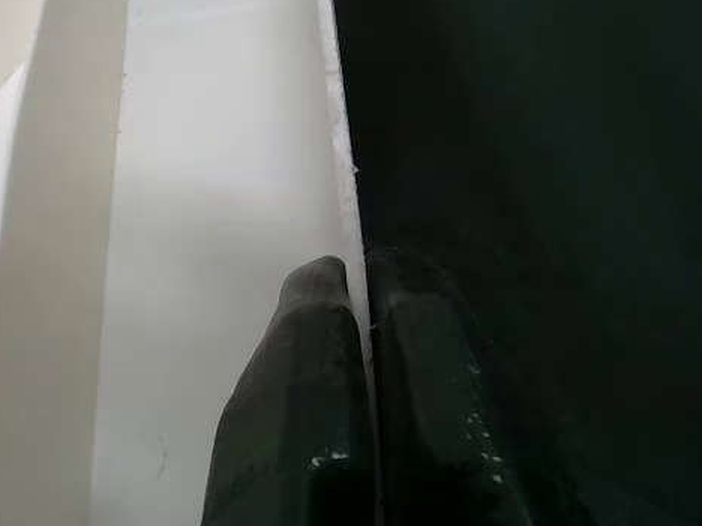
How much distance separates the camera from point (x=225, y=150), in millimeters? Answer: 179 millimeters
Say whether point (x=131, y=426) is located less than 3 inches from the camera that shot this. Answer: no
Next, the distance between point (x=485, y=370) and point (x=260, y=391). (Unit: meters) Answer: 0.024 meters
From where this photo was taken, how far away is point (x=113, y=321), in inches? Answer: 6.1 inches
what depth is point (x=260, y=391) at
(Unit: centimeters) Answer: 6.4 centimeters
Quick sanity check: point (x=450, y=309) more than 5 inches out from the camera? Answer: no
